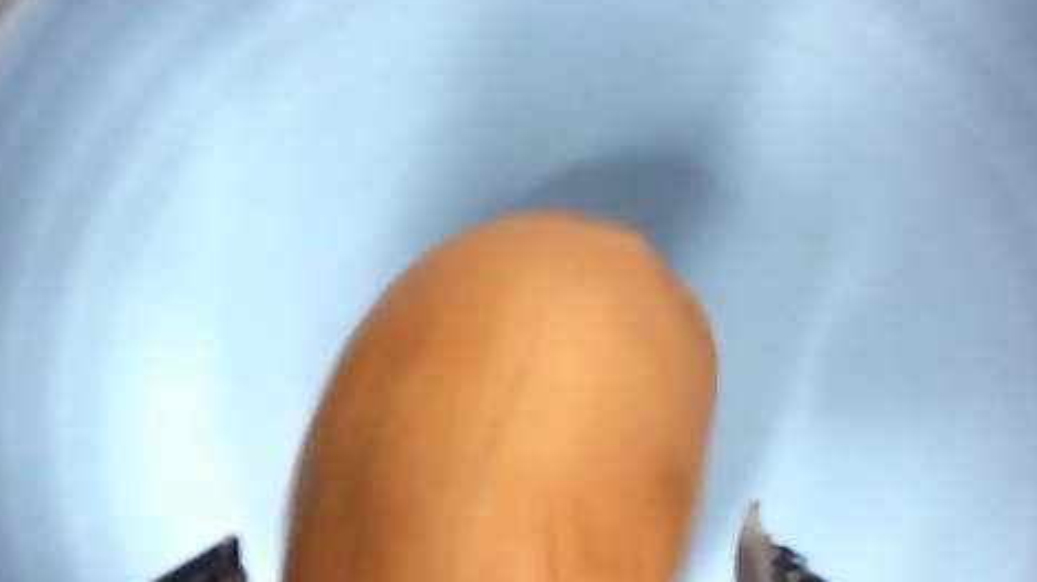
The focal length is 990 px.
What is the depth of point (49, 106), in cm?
14.0
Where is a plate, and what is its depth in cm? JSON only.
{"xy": [848, 71], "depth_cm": 14.6}
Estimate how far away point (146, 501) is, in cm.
16.9
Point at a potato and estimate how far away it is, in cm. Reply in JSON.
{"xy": [495, 490], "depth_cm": 11.1}
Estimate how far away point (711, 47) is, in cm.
14.6
